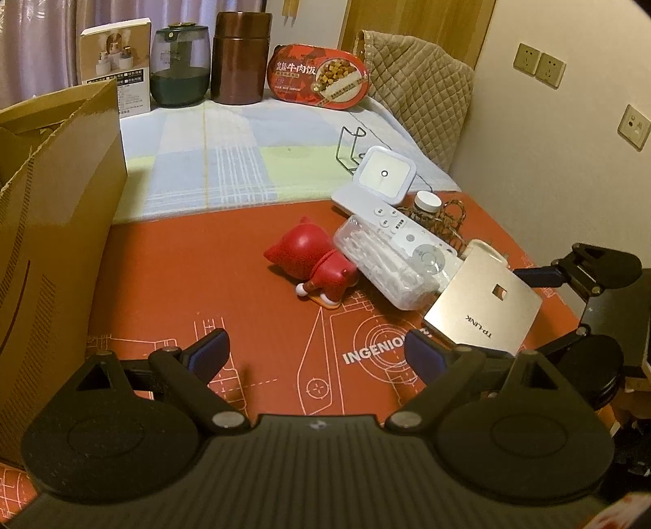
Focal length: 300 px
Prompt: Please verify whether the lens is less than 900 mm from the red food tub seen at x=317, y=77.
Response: Yes.

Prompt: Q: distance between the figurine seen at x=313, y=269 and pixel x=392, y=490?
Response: About 191 mm.

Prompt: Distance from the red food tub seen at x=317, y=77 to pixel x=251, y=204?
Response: About 390 mm.

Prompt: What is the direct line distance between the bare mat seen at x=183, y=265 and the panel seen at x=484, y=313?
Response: About 255 mm.

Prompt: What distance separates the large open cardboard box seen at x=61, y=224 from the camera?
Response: About 142 mm.

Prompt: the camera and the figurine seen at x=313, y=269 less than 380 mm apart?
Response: Yes.

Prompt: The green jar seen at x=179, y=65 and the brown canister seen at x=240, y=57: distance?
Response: About 114 mm.

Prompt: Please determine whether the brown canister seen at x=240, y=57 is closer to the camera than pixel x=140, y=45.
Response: No.

